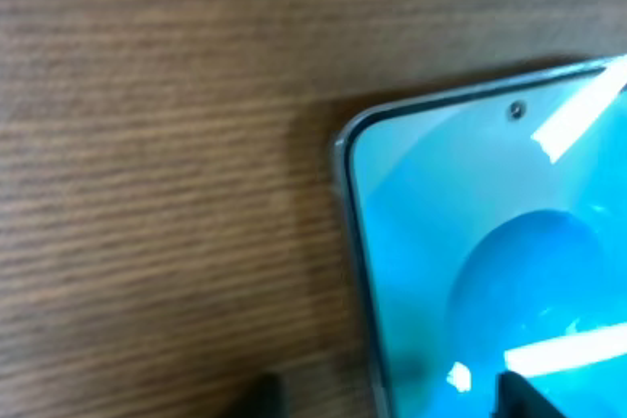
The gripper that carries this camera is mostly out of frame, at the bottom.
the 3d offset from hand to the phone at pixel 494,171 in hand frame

0.019 m to the right, 0.038 m up and 0.018 m forward

